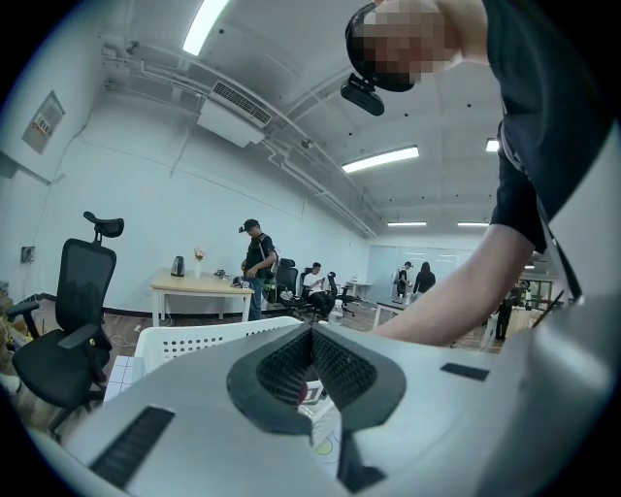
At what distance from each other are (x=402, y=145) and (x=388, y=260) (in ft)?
13.130

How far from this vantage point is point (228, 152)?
205.4 cm

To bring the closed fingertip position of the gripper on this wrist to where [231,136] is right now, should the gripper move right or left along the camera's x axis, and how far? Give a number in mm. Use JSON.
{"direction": "left", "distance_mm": 1213}

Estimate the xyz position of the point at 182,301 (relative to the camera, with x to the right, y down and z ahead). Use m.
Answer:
(-1.947, 0.800, 1.761)

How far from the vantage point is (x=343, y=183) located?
3903 millimetres

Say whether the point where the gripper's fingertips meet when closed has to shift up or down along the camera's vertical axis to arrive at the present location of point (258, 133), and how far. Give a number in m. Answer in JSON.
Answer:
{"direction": "up", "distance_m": 1.717}

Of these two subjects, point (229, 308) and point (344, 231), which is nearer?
point (229, 308)

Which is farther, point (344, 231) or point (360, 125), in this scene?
point (344, 231)

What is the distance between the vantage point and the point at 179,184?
159.6 centimetres

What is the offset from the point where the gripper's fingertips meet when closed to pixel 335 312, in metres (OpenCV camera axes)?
(0.114, 0.252, 0.565)

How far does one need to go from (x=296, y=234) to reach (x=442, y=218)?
5149 mm

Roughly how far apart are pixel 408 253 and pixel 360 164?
13.452ft

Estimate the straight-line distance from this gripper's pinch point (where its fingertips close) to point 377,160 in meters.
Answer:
2.491

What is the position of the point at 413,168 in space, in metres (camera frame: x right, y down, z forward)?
(2.422, -1.893, 2.748)

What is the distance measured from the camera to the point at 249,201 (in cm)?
244.8

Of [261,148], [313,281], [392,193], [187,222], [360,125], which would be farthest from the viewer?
[392,193]

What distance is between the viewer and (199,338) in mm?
220

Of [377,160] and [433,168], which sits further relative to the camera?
[433,168]

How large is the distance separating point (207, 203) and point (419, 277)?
4.910m

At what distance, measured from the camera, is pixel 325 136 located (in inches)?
96.49

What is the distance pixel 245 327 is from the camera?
300 millimetres

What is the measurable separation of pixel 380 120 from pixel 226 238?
3260 millimetres

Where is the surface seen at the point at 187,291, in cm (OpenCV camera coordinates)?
(-108.4, 37.7, 105.3)

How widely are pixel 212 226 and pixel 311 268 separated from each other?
2391 mm

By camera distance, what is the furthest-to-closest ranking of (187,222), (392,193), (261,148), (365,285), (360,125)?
(365,285)
(392,193)
(261,148)
(360,125)
(187,222)

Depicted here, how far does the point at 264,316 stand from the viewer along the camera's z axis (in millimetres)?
2681

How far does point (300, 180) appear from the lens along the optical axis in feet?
8.879
